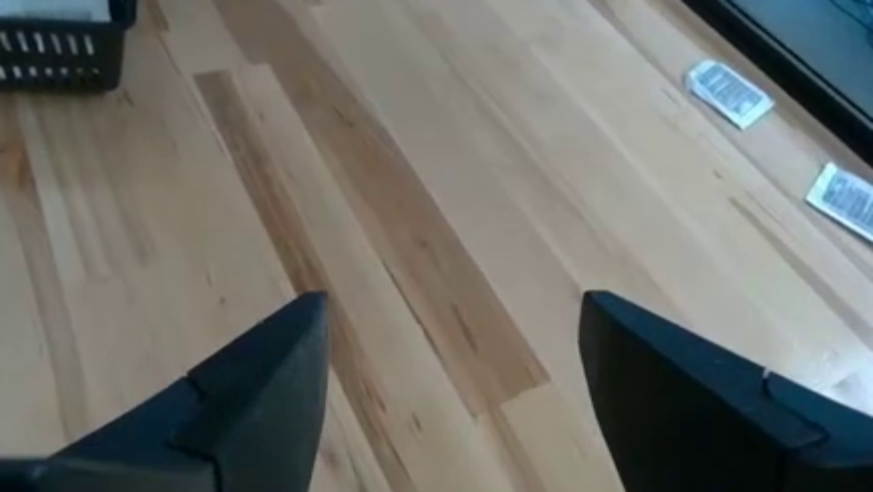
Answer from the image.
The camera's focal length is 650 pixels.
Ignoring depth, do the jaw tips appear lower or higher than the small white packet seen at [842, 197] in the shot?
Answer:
Lower.
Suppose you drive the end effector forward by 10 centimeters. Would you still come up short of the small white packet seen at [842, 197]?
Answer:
Yes.
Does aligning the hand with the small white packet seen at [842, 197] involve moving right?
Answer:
Yes.
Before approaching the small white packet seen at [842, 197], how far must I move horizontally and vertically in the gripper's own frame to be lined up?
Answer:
27.1 centimeters right, 8.6 centimeters down.
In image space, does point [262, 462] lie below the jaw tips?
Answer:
Yes.
